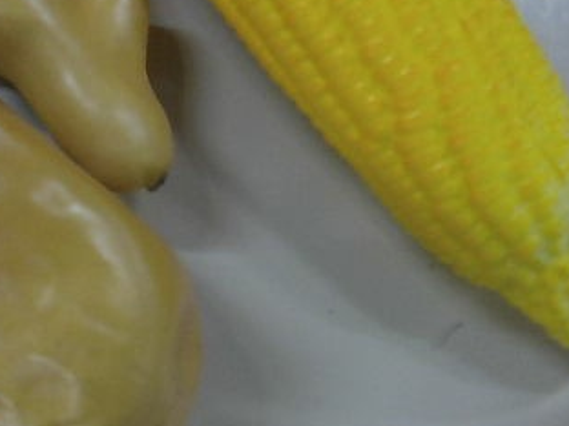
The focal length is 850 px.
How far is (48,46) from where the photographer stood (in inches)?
6.26

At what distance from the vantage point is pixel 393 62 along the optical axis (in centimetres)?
15.3

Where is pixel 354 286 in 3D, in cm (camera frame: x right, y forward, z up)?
(1.6, 19.4, -1.7)

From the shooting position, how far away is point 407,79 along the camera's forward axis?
0.153 metres

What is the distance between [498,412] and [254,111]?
8.6 centimetres

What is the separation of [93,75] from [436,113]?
6.4 centimetres

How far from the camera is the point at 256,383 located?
7.37 inches

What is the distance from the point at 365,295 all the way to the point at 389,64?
6.1cm

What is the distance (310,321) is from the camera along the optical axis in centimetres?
19.1

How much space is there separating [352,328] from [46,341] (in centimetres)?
8.1

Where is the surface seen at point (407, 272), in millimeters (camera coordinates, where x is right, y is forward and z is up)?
(28, 195, -14)

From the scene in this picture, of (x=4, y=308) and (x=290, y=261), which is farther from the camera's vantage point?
(x=290, y=261)

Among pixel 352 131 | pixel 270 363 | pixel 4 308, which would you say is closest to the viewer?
pixel 4 308

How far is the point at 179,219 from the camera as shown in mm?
191

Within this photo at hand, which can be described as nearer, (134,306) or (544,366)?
(134,306)

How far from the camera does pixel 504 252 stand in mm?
167

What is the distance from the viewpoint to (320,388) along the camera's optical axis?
18.8 cm

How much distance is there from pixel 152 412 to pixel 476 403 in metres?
0.083

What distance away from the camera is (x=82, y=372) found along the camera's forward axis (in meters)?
0.131

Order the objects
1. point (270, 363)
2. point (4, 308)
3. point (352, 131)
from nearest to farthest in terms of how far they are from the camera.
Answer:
point (4, 308)
point (352, 131)
point (270, 363)

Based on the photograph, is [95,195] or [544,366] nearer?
[95,195]

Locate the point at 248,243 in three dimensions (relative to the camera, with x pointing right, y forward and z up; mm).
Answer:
(-8, 193, -7)

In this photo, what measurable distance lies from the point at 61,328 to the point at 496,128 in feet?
0.280
